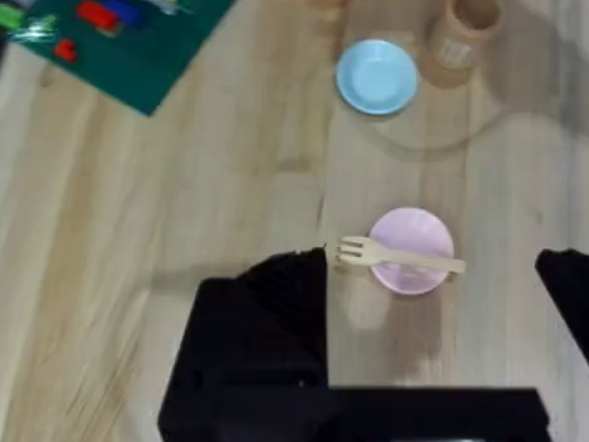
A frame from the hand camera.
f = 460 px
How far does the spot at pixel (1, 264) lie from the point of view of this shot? 16.3 inches from the camera.
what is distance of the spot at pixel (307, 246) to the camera Around 16.5 inches.
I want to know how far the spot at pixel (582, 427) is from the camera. It's roughly 15.2 inches from the lens.
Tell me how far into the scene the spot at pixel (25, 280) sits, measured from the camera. 16.2 inches from the camera.
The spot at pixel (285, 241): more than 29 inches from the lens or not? No.
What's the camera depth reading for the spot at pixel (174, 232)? The depth is 16.6 inches.
